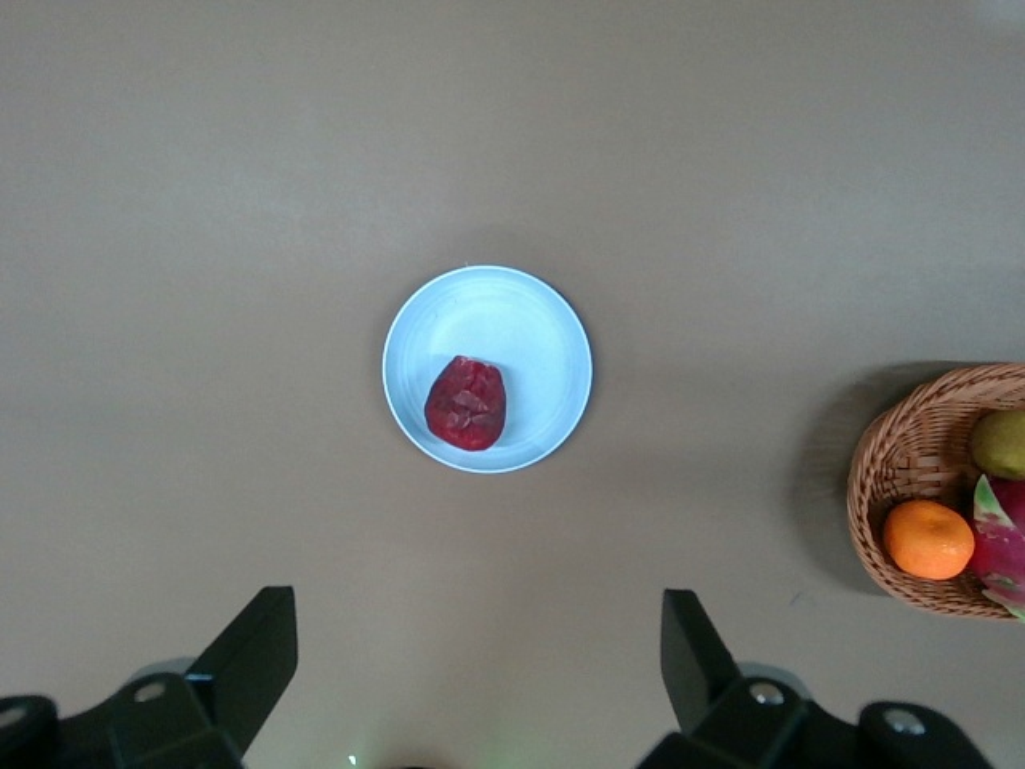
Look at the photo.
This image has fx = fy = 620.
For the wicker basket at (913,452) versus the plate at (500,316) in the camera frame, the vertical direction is down.
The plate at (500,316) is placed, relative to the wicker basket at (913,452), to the left in this shot.
